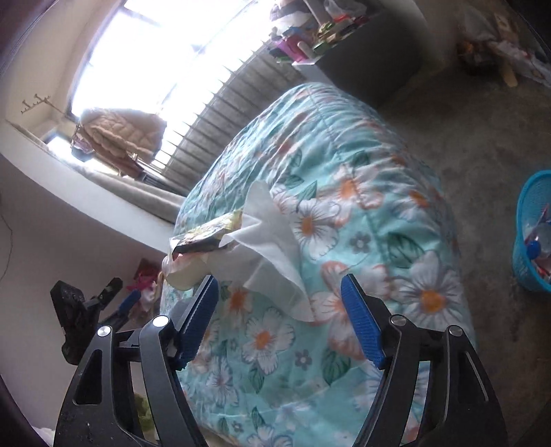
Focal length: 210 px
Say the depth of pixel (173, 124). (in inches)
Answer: 75.6 inches
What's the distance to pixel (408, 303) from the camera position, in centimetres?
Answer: 11.4 centimetres
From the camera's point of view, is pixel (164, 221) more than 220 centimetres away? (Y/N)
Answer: N
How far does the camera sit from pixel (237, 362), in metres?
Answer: 0.199 metres
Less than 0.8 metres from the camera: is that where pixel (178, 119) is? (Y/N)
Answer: N
